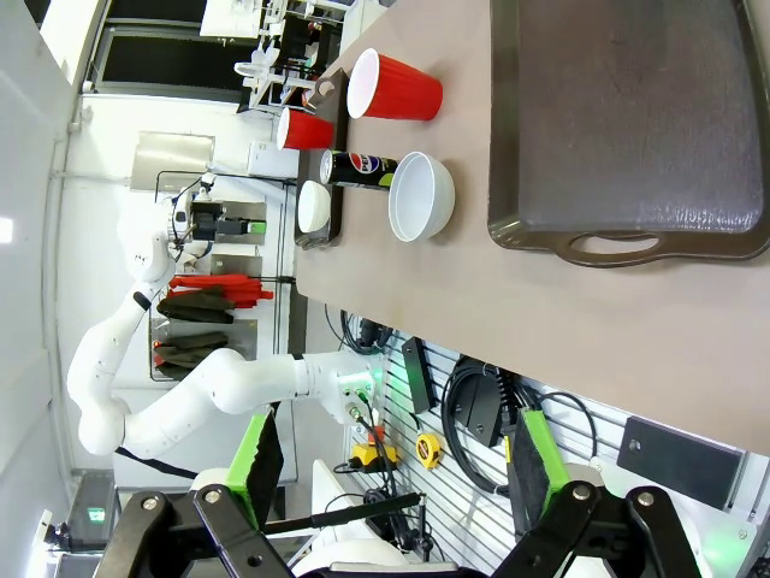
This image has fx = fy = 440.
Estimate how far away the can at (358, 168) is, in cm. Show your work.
True span ~ 5.0 cm
Endpoints: (356, 187), (360, 154)
Apparent span = sqrt((360 - 356)**2 + (187 - 154)**2) = 33 px
Distance = focal length * true span / apparent span = 440 * 5.0 / 33 = 66.7 cm
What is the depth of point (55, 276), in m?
3.07
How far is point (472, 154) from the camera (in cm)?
49.6
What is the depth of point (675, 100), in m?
0.26
